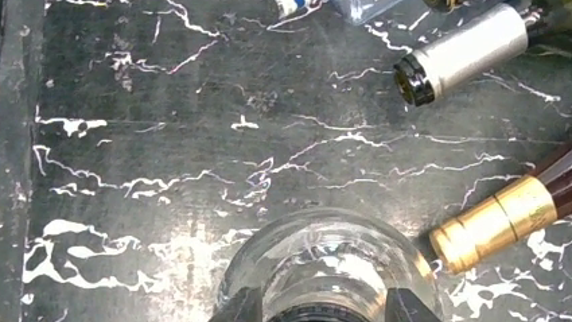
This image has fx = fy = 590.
Width-wise, the gold cap at (516, 213) comes in at 2.6 centimetres.
The actual length of the gold cap at (516, 213) is close to 6.6 centimetres.
